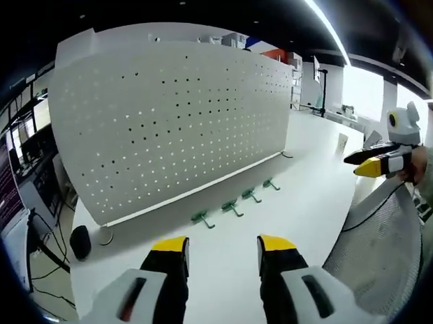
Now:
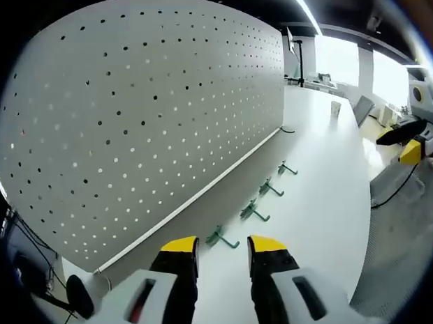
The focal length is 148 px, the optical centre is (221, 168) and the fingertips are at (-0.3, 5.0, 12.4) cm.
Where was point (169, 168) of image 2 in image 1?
[169, 168]
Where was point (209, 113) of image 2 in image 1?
[214, 132]
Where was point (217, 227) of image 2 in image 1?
[203, 211]
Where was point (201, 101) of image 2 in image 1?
[209, 123]
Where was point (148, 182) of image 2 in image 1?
[153, 173]
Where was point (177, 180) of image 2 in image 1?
[173, 177]
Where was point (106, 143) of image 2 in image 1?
[131, 142]
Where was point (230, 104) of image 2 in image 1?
[232, 127]
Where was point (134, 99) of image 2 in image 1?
[155, 117]
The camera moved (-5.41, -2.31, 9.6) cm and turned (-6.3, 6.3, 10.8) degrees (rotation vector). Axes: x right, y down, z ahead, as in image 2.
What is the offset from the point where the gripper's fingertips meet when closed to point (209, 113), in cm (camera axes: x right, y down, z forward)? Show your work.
Same point in image 1: (214, 132)
Lens distortion: small
Without the rotation = (214, 132) rotated by (6.3, -6.3, -10.8) degrees = (189, 117)
Shift in x = 189 - 209 = -20 px
Pixels from centre = 189 - 221 = -32 px
Depth = (focal length · move right - pixels from centre · move ahead) / shift = (148 · (-5.41) - (-32) · 9.6) / (-20) = (-800.68 - (-307.2)) / (-20) = -493.48 / (-20) = 24.7 cm
Right of the camera ≈ -2.2 cm
Down from the camera ≈ -9.5 cm
Offset = (right, down, depth) - fingertips = (-2.2, -9.5, 24.7) - (-0.3, 5.0, 12.4) = (-1.9, -14.5, 12.3) cm
Between the fingers? no
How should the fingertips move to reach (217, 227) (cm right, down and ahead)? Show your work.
Same point in image 1: (203, 211)
Lens distortion: small
Without the rotation = (203, 211) rotated by (6.3, -6.3, -10.8) degrees = (194, 199)
Shift in y = 199 - 227 = -28 px
Pixels from centre = 199 - 168 = 31 px
Depth = (focal length · move down - pixels from centre · move ahead) / shift = (148 · (-2.31) - 31 · 9.6) / (-28) = (-341.88 - 297.6) / (-28) = -639.48 / (-28) = 22.8 cm
Right of the camera ≈ -0.7 cm
Down from the camera ≈ 9.6 cm
Offset = (right, down, depth) - fingertips = (-0.7, 9.6, 22.8) - (-0.3, 5.0, 12.4) = (-0.4, 4.6, 10.4) cm
Between the fingers? no
